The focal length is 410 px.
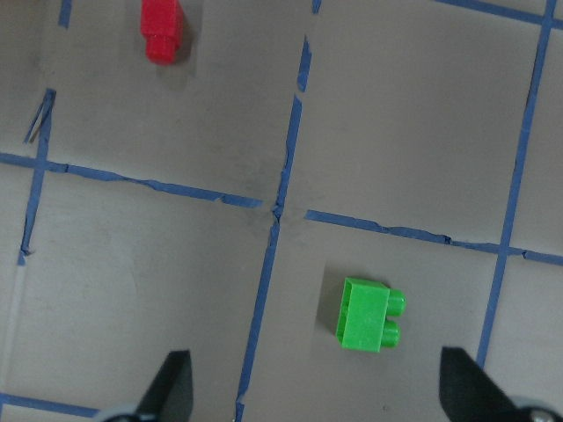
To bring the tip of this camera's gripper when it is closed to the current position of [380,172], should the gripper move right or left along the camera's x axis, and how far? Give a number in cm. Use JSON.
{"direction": "right", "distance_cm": 8.7}

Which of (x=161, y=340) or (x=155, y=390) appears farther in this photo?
(x=161, y=340)

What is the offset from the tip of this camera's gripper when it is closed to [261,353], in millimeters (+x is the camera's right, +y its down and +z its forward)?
(-34, 88, 260)

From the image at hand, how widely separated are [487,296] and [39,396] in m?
0.475

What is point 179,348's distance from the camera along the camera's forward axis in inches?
16.42

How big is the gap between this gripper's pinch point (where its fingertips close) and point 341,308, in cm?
26.0

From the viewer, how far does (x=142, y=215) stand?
407mm

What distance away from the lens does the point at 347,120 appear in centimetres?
41.0

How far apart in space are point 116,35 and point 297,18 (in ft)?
0.582

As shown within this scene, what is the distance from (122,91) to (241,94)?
0.380 ft

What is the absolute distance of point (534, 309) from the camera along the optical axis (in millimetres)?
432

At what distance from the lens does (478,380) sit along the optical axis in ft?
0.391

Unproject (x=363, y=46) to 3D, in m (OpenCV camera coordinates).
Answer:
(0.081, -0.166, 0.405)

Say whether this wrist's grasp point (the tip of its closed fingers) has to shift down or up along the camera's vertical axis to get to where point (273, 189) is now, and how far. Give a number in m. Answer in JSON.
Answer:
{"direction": "up", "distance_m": 0.081}

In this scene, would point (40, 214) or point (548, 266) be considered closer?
point (40, 214)

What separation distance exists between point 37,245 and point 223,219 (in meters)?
0.187

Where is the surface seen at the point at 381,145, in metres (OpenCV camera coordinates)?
(0.100, -0.068, 0.413)

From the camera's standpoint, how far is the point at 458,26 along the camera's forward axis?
407mm

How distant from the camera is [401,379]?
0.429m

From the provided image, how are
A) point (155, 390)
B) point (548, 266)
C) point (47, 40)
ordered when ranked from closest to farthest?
point (155, 390)
point (47, 40)
point (548, 266)

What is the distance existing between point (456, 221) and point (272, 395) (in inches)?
10.32

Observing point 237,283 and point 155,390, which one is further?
point 237,283

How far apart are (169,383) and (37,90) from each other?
381 mm

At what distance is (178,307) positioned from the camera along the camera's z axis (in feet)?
1.358

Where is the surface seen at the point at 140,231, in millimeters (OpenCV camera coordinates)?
(-142, 19, 408)

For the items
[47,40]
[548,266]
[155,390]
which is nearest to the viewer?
[155,390]

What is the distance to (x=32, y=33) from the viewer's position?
392 mm
